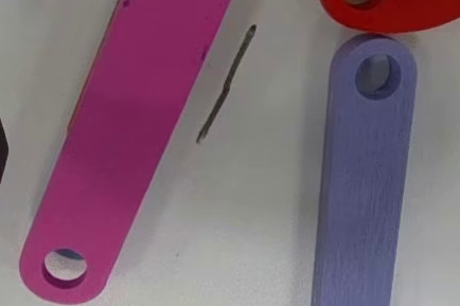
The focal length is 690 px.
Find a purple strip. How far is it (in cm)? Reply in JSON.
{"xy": [361, 207], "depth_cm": 15.8}
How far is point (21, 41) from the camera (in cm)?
14.3
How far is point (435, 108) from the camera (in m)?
0.159
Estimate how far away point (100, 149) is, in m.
0.144
